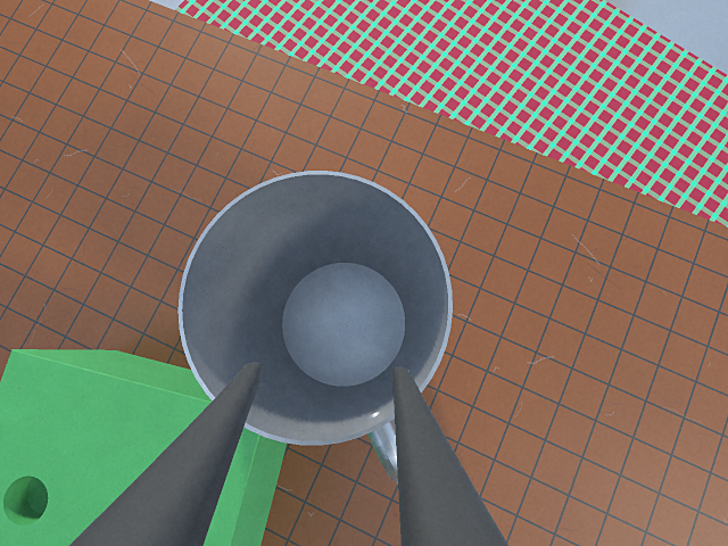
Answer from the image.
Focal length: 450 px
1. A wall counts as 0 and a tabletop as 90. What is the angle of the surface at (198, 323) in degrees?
~1°
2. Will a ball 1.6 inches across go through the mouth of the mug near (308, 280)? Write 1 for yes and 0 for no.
1
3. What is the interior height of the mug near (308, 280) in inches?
~4.4 inches
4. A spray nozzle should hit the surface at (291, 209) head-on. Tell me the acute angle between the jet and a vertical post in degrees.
~88°
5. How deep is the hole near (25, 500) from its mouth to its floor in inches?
~0.5 inches
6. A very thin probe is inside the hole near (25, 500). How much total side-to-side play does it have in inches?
~0.7 inches
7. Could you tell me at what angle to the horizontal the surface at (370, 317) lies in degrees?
~0°
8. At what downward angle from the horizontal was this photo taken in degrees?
~80°
